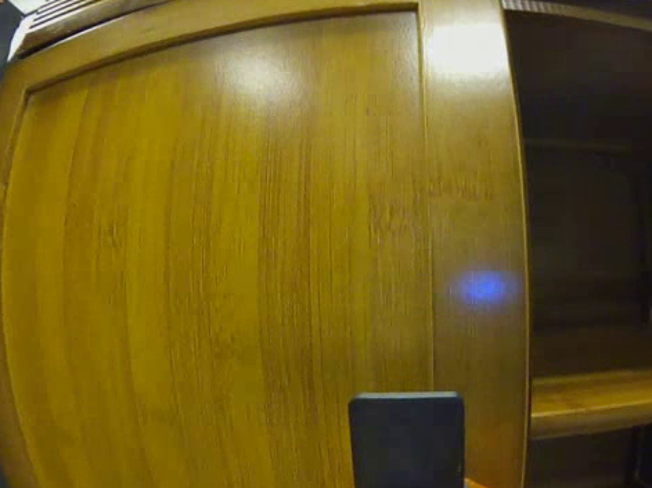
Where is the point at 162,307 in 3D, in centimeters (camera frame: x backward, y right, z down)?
(-17.8, -7.0, 2.9)

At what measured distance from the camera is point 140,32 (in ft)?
0.641

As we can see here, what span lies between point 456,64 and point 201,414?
194 mm

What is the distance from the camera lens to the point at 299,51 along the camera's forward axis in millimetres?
178

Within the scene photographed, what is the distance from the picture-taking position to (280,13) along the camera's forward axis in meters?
0.179

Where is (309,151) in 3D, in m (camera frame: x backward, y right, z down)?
(-0.174, -0.008, -0.042)

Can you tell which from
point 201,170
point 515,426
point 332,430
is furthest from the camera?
point 201,170

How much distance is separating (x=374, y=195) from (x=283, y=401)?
0.321 ft

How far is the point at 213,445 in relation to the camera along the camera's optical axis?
16.6cm

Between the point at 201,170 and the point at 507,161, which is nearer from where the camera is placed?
the point at 507,161

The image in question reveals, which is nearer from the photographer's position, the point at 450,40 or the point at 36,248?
the point at 450,40

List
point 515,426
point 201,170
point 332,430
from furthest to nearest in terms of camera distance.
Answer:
1. point 201,170
2. point 332,430
3. point 515,426

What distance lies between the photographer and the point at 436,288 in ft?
0.511

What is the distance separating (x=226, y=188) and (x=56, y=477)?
0.657ft

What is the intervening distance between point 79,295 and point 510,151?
0.656ft

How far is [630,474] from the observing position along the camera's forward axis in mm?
411

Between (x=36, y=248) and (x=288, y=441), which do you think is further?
(x=36, y=248)

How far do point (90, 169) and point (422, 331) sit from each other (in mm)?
176

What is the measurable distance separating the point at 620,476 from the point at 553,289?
0.326 metres

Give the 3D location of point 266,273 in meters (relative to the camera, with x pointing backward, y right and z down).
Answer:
(-0.171, -0.023, 0.012)

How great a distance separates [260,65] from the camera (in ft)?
0.589

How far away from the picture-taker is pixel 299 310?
168 mm

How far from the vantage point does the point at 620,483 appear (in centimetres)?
41.5
